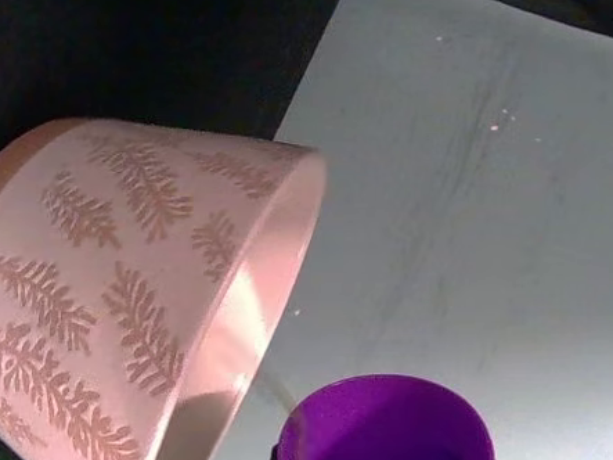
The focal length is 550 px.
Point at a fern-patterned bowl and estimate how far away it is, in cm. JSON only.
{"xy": [111, 269], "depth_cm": 12.5}
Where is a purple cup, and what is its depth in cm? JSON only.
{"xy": [396, 449], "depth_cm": 15.7}
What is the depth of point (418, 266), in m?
0.697
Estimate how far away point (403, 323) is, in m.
0.688
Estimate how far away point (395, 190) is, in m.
0.708
